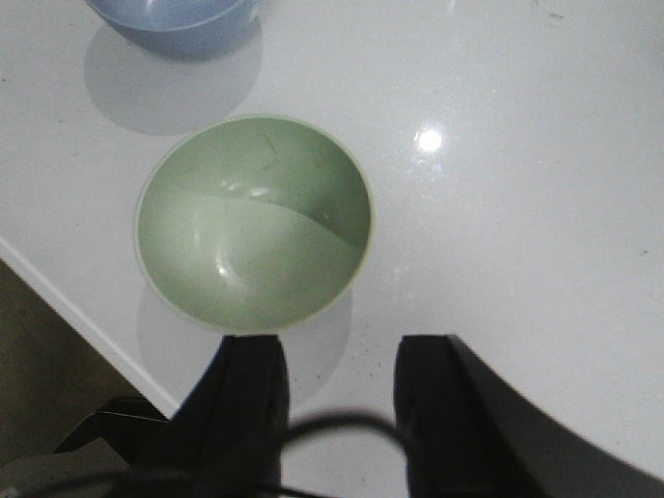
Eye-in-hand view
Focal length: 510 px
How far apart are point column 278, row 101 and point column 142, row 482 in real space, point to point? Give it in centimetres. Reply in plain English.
The distance of point column 278, row 101 from point column 142, row 482 is about 33.5 cm.

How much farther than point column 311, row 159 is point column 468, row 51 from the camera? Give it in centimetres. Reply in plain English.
How much farther point column 468, row 51 is than point column 311, row 159 from the camera: 8.2 cm.

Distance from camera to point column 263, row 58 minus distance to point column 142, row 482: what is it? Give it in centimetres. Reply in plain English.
From the camera, point column 263, row 58 is more distant than point column 142, row 482 by 31.9 cm.

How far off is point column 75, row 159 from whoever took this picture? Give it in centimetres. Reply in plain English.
The camera sees point column 75, row 159 at a depth of 36.6 cm.

